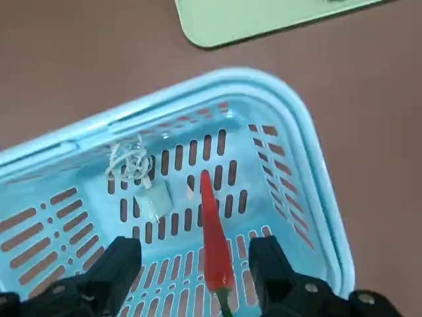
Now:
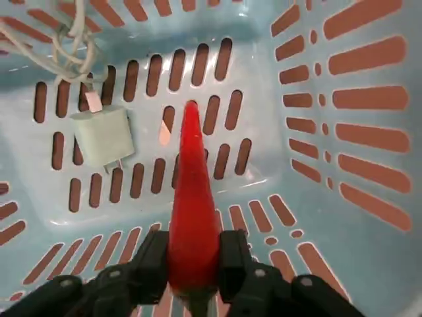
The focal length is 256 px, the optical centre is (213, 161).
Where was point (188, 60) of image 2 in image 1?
[199, 145]
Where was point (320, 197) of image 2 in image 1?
[287, 229]
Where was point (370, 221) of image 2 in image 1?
[305, 246]
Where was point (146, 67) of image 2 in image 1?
[173, 153]
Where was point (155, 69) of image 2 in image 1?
[179, 153]
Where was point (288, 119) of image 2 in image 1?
[267, 179]
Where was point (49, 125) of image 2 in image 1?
[117, 195]
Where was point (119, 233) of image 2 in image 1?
[167, 260]
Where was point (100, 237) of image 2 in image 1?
[155, 263]
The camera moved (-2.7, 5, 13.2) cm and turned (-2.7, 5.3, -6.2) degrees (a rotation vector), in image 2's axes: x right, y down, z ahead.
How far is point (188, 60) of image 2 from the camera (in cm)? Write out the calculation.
Match in image 1: (199, 145)
Lens distortion: small
Without the rotation = (199, 145) rotated by (2.7, -5.3, 6.2) degrees = (177, 130)
Parallax in y = 130 - 60 = 70 px
Pixels from centre = 130 - 161 = -31 px
Depth = (focal length * move down - pixels from centre * move ahead) / parallax = (256 * 5 - (-31) * 13.2) / 70 = (1280 - (-409.2)) / 70 = 1689.2 / 70 = 24.1 cm
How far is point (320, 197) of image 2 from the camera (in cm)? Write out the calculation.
Match in image 1: (287, 229)
Lens distortion: small
Without the rotation = (287, 229) rotated by (2.7, -5.3, 6.2) degrees = (254, 221)
Parallax in x = 254 - 320 = -66 px
Pixels from centre = 254 - 213 = 41 px
Depth = (focal length * move right - pixels from centre * move ahead) / parallax = (256 * (-2.7) - 41 * 13.2) / (-66) = (-691.2 - 541.2) / (-66) = -1232.4 / (-66) = 18.7 cm
